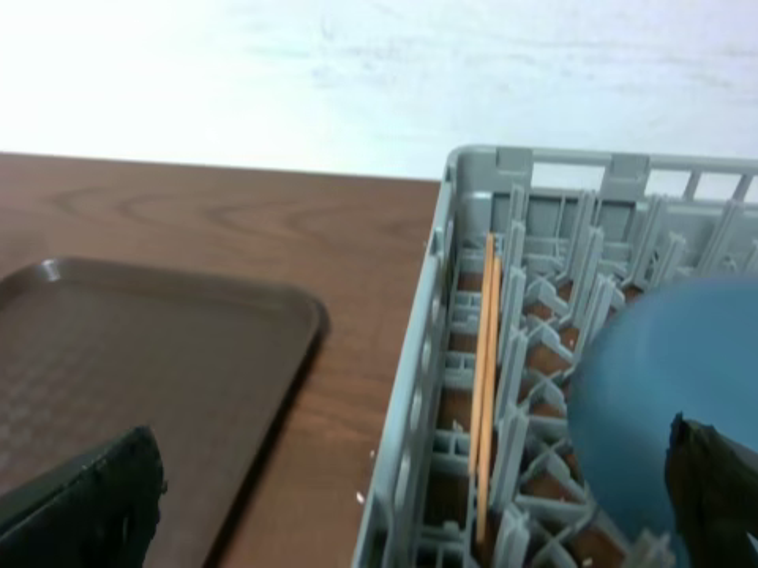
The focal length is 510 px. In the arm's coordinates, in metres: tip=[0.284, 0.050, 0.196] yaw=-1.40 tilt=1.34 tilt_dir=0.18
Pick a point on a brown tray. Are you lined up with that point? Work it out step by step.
Brown tray: at (100, 347)
Spot straight below the gripper: below the image
Offset right in the image ≈ -0.248 m
Offset up in the image ≈ 0.228 m
Image right, in the arm's axes = (cos(yaw), sin(yaw)) = (cos(-1.40), sin(-1.40)) = (0.170, -0.985)
Image up, in the arm's axes = (-sin(yaw), cos(yaw)) = (0.985, 0.170)
Move = offset right * image right + offset up * image up = -0.248 * (0.170, -0.985) + 0.228 * (0.985, 0.170) = (0.182, 0.283) m
Target = tip + move = (0.284, 0.050) + (0.182, 0.283) = (0.466, 0.333) m
Distance to move = sqrt(0.182^2 + 0.283^2) = 0.336 m
Lined up (within 0.02 m)? 0.336 >= 0.02, so no
